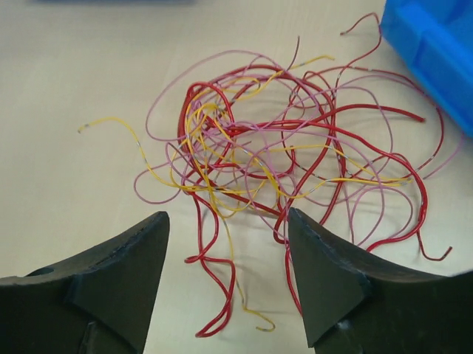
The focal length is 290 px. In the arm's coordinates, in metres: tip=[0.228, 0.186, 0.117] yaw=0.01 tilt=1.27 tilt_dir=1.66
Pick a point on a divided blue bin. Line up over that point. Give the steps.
Divided blue bin: at (429, 32)
Spot straight below the gripper: (263, 245)
Offset right in the picture ~ 0.131 m
Offset up in the picture ~ 0.126 m
Picture right, in the arm's axes = (cos(yaw), sin(yaw)) = (cos(0.01), sin(0.01)) = (1.000, 0.010)
Picture up, in the arm's axes = (-sin(yaw), cos(yaw)) = (-0.010, 1.000)
Move = offset right * picture right + offset up * picture up = 0.131 * (1.000, 0.010) + 0.126 * (-0.010, 1.000) = (0.130, 0.127) m
New position = tip + move = (0.228, 0.186) + (0.130, 0.127) = (0.358, 0.313) m
Distance to move = sqrt(0.130**2 + 0.127**2) = 0.182 m
Lined up before moving (within 0.02 m)? 0.182 >= 0.02, so no
